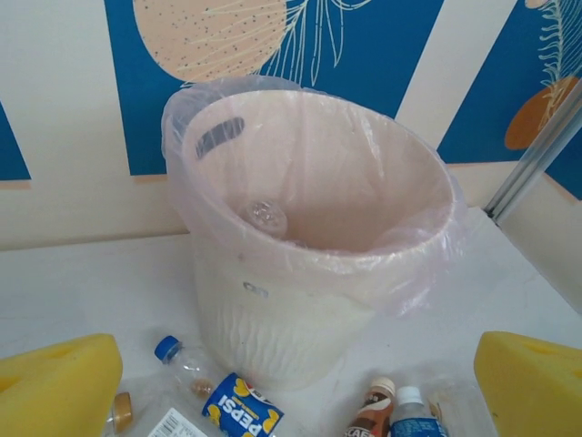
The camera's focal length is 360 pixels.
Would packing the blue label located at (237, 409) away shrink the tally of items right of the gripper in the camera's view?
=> No.
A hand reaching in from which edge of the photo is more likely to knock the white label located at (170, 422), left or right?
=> Left.
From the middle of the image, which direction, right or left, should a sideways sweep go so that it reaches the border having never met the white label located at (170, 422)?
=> Right.
